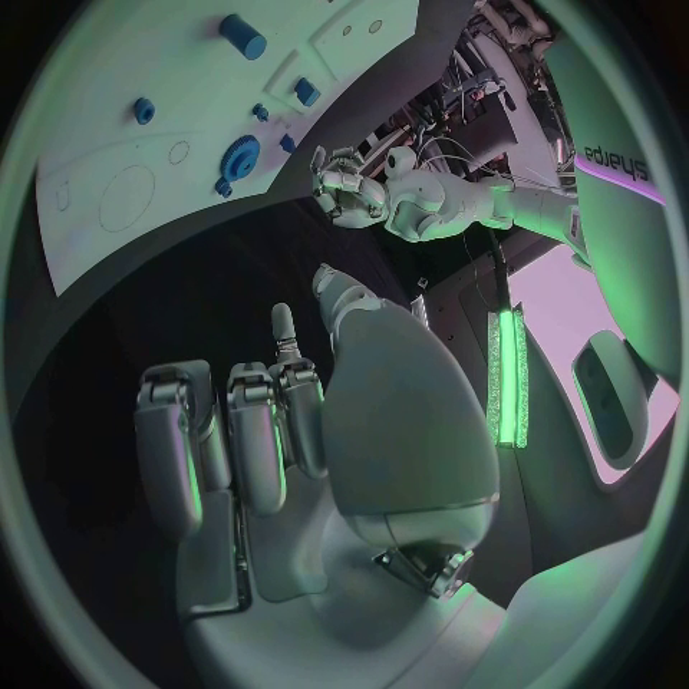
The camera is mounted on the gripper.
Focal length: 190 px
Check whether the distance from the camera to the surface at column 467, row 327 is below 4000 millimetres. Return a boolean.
true
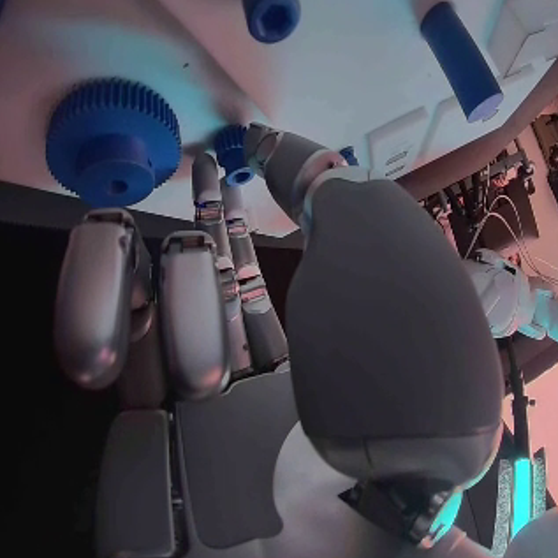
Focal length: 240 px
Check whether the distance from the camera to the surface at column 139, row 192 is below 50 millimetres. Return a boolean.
false
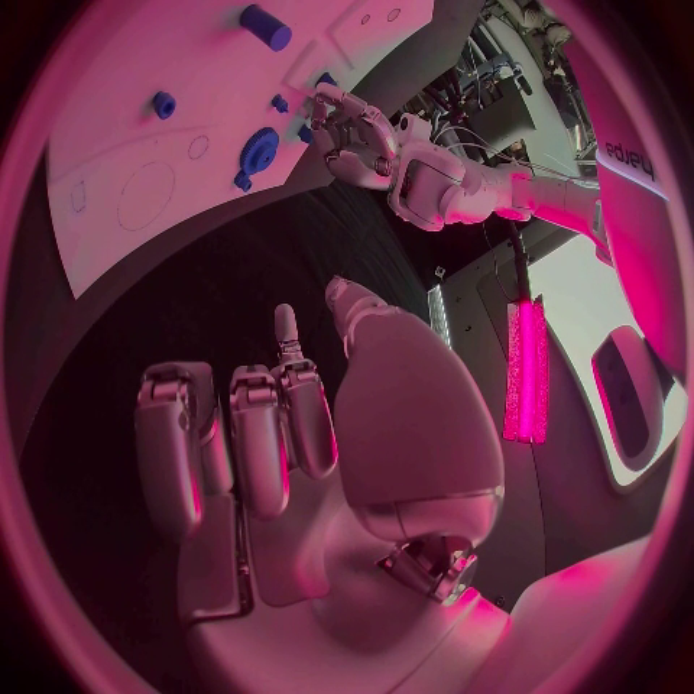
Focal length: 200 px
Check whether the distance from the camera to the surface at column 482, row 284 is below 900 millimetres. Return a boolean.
false
